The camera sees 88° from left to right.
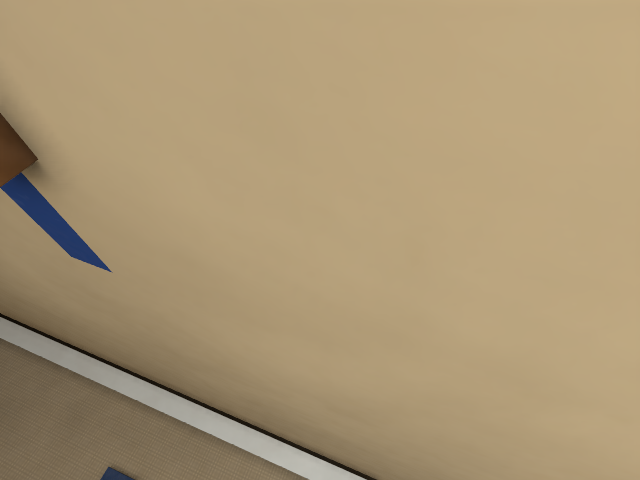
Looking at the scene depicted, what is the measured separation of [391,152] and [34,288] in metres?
0.91

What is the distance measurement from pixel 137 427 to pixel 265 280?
164.7 cm

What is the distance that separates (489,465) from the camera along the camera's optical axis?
0.50 m

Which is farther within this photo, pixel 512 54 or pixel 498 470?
pixel 498 470

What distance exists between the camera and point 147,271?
37.2cm

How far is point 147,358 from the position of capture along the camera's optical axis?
995mm

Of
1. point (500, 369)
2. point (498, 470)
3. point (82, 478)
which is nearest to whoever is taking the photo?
point (500, 369)

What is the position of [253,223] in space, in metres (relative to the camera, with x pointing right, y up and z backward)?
(-0.044, 0.011, -0.219)

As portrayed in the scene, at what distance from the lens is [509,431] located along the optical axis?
35.4 centimetres

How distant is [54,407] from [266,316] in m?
1.79

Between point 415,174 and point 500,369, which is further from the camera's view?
point 500,369

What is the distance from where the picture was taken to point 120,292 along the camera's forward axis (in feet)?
1.61

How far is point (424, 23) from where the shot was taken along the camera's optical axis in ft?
0.33

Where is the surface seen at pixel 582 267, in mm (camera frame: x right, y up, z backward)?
(119, -13, -150)

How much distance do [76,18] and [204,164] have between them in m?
0.08

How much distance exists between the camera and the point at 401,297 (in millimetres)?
224

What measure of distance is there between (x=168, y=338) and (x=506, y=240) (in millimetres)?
638

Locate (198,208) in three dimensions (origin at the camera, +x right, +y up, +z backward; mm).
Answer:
(-84, 22, -229)

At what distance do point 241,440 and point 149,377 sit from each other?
520 millimetres

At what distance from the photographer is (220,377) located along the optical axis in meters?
0.78

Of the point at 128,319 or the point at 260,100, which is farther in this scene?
the point at 128,319

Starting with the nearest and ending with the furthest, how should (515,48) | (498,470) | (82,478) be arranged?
(515,48) → (498,470) → (82,478)

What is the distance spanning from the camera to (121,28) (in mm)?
140
